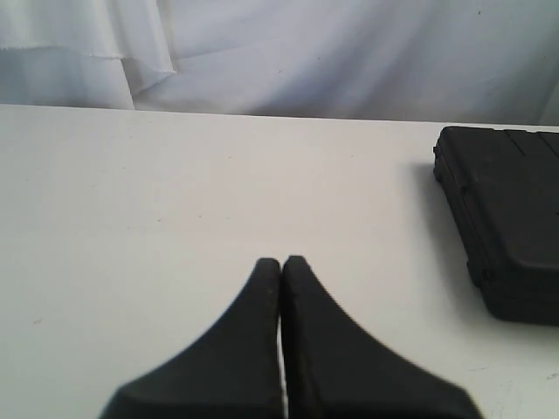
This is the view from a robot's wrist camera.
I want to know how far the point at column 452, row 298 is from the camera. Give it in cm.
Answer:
36.4 centimetres
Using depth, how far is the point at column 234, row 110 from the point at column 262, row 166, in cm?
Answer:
32.1 centimetres
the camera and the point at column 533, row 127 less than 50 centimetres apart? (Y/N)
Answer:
N
